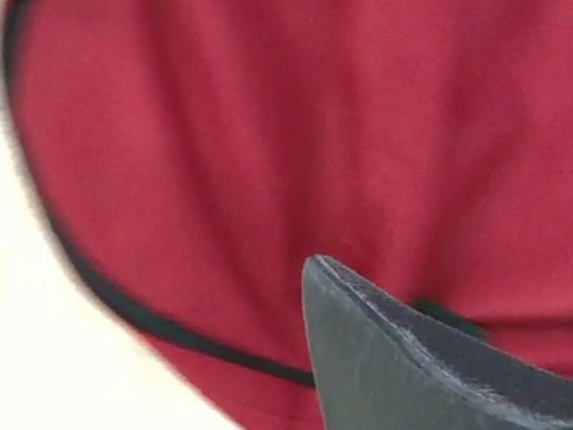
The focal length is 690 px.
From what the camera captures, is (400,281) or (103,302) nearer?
(103,302)

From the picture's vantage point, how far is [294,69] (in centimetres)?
34.0

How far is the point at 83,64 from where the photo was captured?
299 mm

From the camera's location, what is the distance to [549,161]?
37.1 centimetres

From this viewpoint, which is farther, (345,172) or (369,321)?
(345,172)

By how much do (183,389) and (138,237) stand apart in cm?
11.7

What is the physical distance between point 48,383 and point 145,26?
0.22m

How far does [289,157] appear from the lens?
0.34 metres

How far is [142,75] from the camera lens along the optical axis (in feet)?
1.01

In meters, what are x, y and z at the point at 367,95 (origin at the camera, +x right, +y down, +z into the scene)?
(0.038, -0.058, 0.349)

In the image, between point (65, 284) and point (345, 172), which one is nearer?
point (345, 172)

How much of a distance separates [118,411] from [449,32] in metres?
0.27

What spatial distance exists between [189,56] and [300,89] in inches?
2.33

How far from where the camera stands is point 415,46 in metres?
0.35

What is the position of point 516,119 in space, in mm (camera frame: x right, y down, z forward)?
(115, -49, 381)

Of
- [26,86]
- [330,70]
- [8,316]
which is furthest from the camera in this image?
[8,316]

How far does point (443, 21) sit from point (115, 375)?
0.849 feet

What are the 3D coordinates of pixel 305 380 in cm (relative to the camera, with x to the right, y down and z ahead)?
(0.8, 7.8, 33.7)

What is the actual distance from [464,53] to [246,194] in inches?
5.73

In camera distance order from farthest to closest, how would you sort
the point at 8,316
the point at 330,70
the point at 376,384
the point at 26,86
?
the point at 8,316 → the point at 330,70 → the point at 26,86 → the point at 376,384

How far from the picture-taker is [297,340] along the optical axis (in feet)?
1.08

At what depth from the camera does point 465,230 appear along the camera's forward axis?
356 mm

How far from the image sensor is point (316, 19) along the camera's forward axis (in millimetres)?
346
